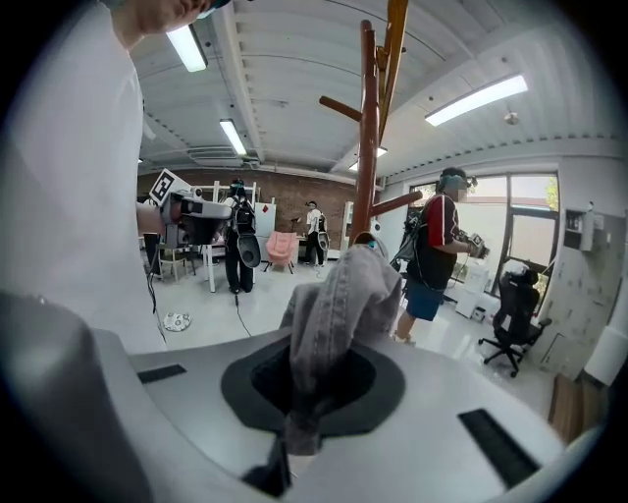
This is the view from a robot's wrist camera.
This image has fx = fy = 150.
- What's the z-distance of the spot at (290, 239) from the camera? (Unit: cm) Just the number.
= 355
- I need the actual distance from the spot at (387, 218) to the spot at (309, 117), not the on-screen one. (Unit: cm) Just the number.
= 363
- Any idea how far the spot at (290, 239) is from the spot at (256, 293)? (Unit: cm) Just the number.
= 170
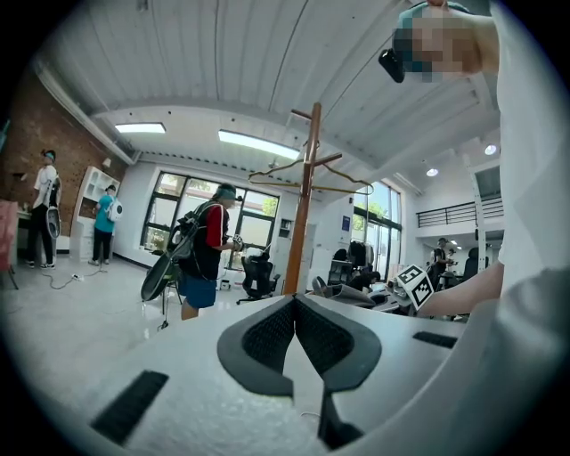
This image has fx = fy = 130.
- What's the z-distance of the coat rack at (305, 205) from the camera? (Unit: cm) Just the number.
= 35
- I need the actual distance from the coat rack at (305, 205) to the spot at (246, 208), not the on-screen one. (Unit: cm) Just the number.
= 340
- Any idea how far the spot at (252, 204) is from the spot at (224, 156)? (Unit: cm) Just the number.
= 141
